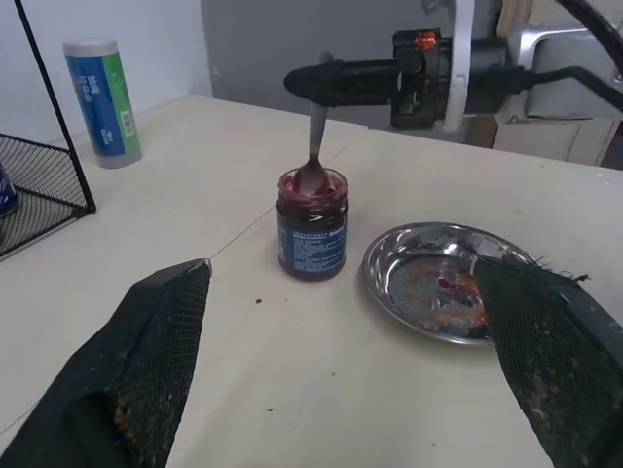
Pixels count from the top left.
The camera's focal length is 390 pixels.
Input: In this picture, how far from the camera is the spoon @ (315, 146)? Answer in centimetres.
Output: Around 28.9 cm.
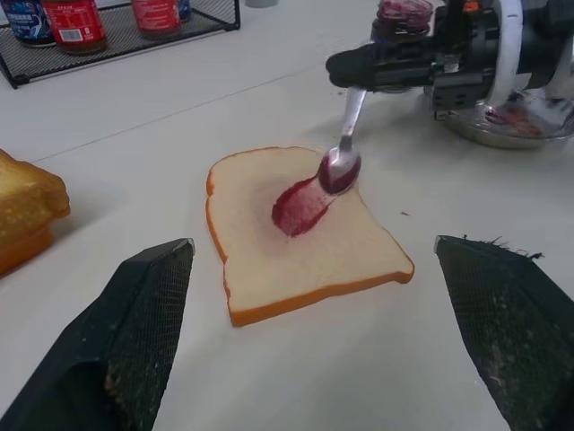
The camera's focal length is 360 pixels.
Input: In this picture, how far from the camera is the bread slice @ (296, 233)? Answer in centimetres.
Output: Around 22.2 cm.
